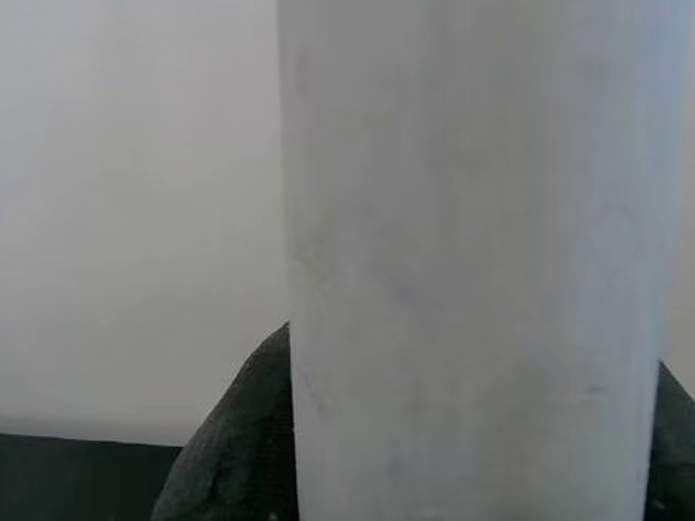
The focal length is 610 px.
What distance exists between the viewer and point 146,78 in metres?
0.43

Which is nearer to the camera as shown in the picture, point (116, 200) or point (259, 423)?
point (259, 423)

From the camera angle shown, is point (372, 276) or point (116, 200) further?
point (116, 200)

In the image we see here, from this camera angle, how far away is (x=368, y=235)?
6.1cm

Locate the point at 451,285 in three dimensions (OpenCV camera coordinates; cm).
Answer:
(1.0, 0.2, 5.8)

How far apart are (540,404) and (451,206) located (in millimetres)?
20

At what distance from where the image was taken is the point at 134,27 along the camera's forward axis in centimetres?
41.1

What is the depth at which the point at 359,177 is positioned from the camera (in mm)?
61

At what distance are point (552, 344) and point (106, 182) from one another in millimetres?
450

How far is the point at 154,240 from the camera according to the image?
474 millimetres

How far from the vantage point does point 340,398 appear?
5.8cm

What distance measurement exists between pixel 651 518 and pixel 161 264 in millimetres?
458

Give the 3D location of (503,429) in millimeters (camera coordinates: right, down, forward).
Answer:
(14, 15, 54)

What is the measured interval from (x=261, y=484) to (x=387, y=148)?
0.04 m

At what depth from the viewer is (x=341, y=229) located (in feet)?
0.20

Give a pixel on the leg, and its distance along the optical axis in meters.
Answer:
(482, 283), 0.058 meters

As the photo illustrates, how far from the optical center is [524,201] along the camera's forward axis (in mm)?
58
